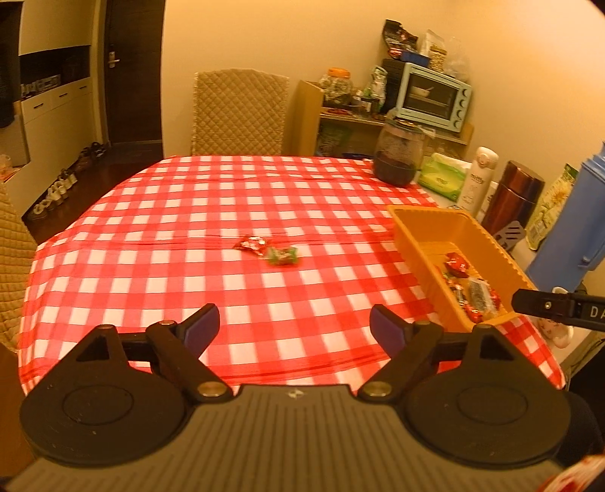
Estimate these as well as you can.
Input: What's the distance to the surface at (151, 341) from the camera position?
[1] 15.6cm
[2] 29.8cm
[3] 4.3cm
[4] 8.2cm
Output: [4]
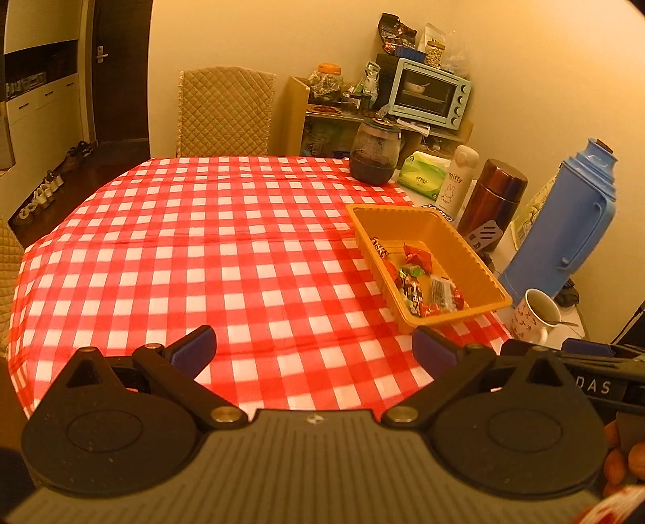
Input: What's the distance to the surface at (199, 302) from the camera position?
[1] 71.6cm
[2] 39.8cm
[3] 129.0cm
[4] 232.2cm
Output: [2]
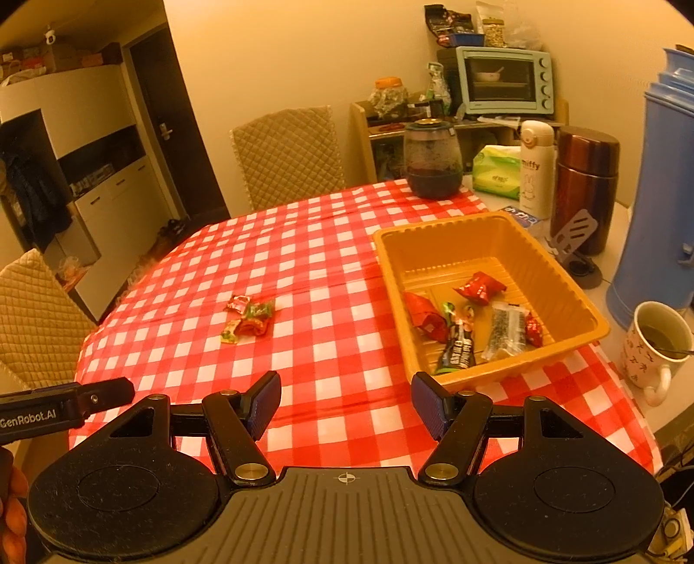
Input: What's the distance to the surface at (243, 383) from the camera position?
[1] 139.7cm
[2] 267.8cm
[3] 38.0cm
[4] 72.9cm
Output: [3]
